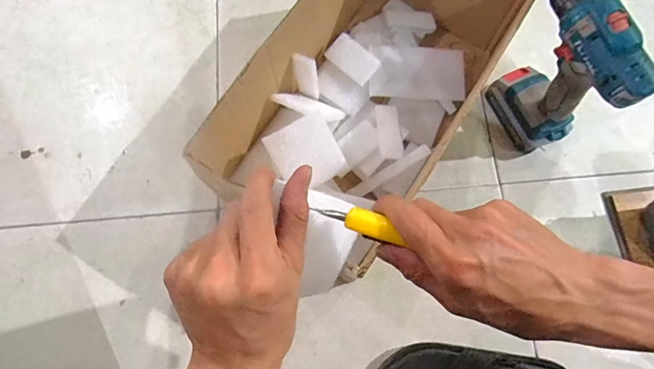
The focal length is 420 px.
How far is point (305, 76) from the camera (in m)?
0.556
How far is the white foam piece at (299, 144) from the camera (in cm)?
51.6
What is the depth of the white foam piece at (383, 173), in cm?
57.1
